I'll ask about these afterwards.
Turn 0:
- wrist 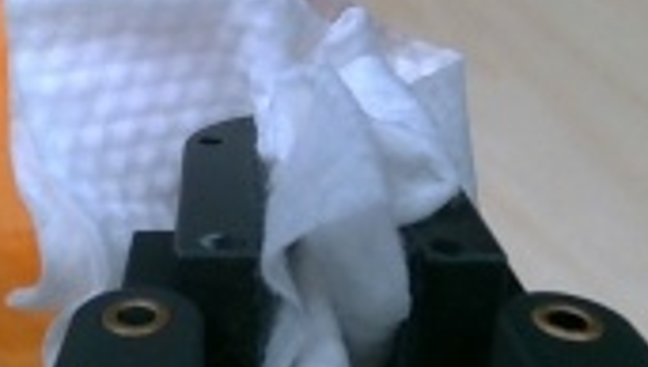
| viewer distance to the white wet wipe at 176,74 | 9.9 centimeters |
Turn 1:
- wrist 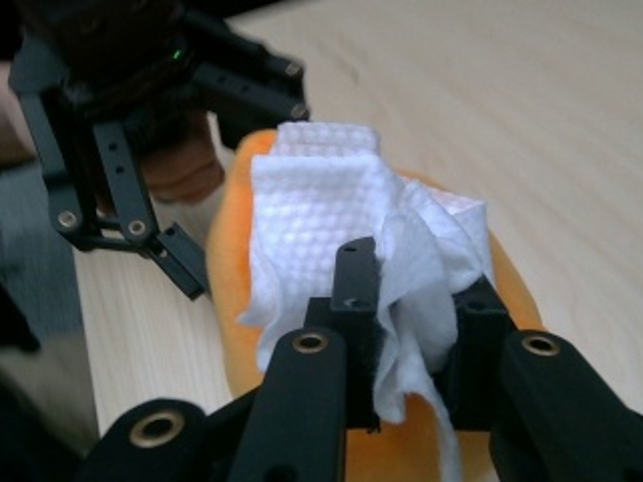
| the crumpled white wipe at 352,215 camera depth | 9.9 centimeters |
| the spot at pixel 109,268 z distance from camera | 29.5 centimeters |
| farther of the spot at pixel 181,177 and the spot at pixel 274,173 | The spot at pixel 181,177 |
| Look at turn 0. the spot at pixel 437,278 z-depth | 7.7 centimeters |
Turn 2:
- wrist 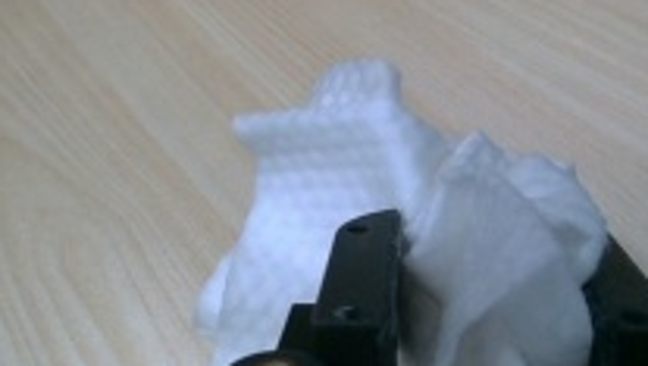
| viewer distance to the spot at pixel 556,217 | 8.4 centimeters |
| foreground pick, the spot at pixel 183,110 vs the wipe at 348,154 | The wipe at 348,154 |
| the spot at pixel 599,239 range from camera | 8.3 centimeters |
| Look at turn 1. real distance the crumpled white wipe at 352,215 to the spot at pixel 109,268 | 24.5 centimeters |
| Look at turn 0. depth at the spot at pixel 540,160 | 26.8 centimeters |
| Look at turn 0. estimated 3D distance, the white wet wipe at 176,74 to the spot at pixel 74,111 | 1.3 centimeters |
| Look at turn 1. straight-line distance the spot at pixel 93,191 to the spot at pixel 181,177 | 4.7 centimeters |
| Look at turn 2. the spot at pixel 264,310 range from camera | 9.8 centimeters |
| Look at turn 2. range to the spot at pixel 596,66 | 16.6 centimeters |
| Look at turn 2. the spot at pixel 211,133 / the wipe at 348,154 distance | 10.0 centimeters |
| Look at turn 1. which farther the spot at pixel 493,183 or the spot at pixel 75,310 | The spot at pixel 75,310 |
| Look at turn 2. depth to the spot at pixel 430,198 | 9.0 centimeters |
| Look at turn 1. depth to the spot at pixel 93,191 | 18.4 centimeters |
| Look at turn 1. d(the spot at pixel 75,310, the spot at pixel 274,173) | 124.7 centimeters |
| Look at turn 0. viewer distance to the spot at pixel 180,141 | 9.6 centimeters |
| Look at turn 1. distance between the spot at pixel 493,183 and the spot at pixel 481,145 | 4.2 centimeters |
